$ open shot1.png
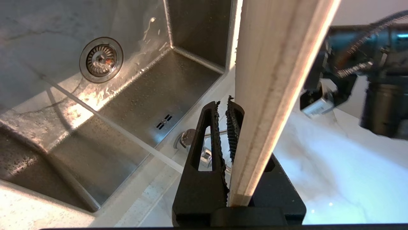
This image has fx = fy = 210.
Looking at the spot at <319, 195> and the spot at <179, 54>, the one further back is the spot at <179, 54>.
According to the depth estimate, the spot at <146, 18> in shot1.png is 545 millimetres from the camera.
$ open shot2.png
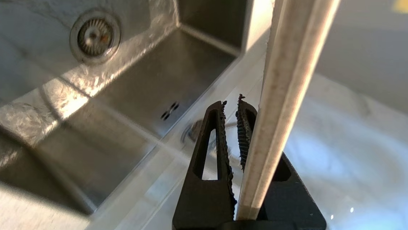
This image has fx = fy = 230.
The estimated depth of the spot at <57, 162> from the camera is 455 millimetres.
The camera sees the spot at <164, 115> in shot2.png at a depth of 520 millimetres.
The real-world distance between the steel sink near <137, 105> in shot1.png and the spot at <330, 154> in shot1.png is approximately 579 millimetres.
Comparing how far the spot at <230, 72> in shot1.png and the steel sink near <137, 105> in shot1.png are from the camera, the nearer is the steel sink near <137, 105> in shot1.png.
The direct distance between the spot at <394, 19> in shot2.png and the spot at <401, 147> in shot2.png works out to 318 millimetres.
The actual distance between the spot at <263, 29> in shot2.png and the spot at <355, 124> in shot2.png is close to 362 millimetres.
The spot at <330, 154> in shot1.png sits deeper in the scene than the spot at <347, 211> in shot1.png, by 90 millimetres.
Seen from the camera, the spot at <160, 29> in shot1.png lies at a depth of 606 millimetres.
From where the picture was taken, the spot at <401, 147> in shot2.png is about 581 millimetres away.
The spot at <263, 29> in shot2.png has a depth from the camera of 640 millimetres.
